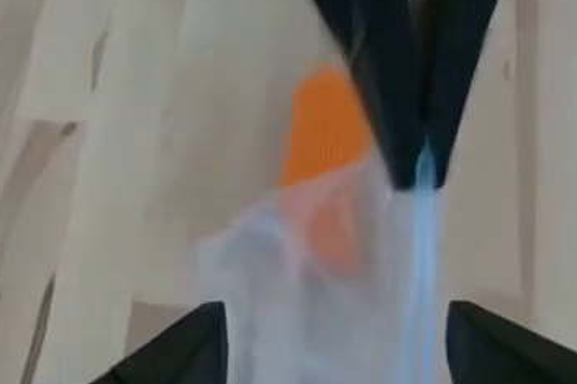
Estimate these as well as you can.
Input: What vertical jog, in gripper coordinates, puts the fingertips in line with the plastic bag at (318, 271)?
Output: 0.066 m down
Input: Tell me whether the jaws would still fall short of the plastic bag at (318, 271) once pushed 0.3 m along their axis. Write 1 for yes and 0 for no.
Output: 0
